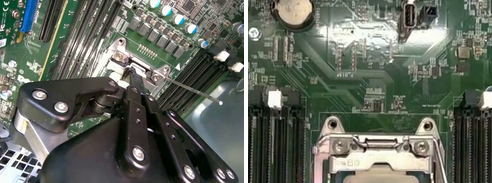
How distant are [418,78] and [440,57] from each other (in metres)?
0.019

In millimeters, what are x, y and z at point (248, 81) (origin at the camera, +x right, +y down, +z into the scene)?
(-71, -6, 174)

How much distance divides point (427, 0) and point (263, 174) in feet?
0.464

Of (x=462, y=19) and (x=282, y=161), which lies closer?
(x=282, y=161)

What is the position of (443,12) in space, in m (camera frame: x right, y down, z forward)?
(0.044, -0.047, 0.186)

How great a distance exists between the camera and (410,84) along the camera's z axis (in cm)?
17.9

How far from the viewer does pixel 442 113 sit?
0.177 m

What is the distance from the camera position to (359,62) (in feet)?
0.587

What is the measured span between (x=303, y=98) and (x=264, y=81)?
0.081 ft

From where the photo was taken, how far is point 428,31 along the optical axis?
18.4cm

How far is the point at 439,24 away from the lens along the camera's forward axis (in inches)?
7.28

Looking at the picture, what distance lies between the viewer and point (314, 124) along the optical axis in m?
0.172

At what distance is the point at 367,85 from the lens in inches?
6.97

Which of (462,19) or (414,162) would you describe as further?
(462,19)

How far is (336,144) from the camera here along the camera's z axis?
0.543 ft

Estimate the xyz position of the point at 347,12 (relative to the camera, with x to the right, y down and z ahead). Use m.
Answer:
(-0.014, -0.046, 0.183)

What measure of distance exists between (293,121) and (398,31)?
81mm

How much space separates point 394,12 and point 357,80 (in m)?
0.047

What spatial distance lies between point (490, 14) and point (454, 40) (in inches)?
1.10

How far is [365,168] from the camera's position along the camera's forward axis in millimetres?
163
